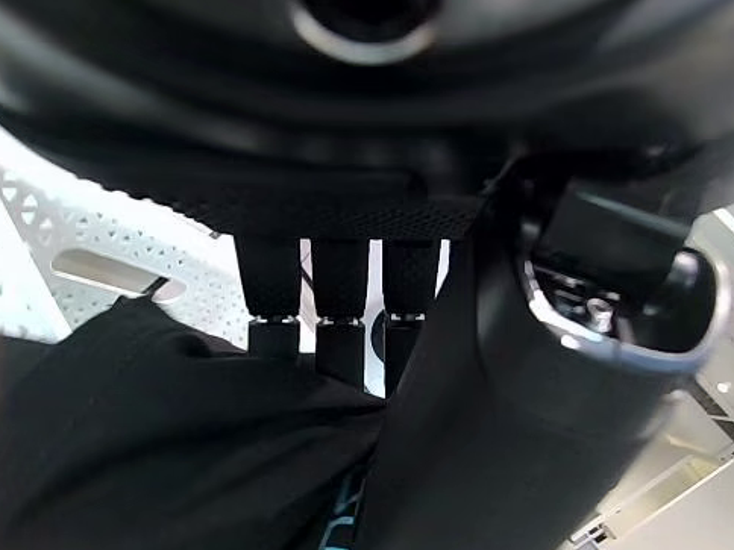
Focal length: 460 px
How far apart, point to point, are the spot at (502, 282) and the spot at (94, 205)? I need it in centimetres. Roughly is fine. 26 centimetres
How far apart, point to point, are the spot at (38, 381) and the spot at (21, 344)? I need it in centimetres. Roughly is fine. 2 centimetres
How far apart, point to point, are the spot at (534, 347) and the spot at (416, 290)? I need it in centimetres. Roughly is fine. 8 centimetres
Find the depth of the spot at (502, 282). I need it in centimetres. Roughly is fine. 6 centimetres
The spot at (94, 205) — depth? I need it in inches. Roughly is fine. 10 inches
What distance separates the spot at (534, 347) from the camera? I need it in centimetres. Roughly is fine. 5 centimetres
